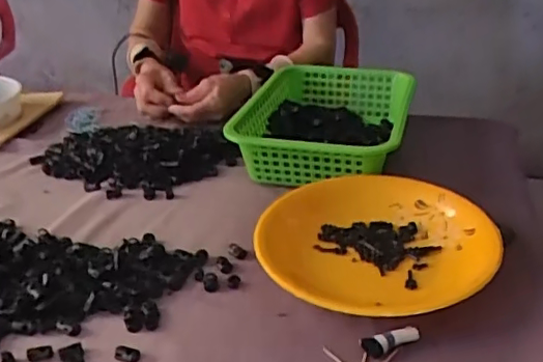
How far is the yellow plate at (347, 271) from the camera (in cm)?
60.9
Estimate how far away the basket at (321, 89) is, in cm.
82.9
